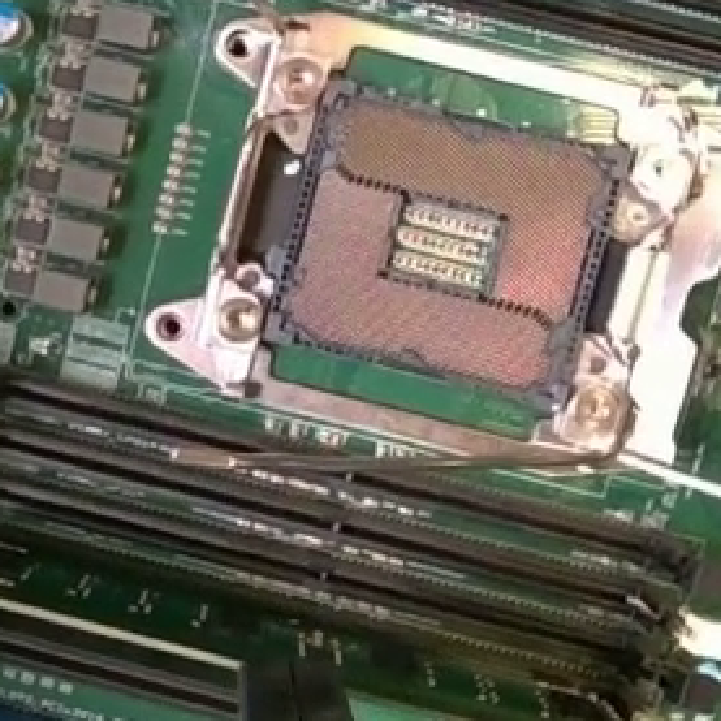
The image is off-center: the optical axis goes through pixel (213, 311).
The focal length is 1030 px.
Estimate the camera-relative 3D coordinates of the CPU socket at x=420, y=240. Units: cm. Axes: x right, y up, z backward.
[4.0, 1.4, -19.8]
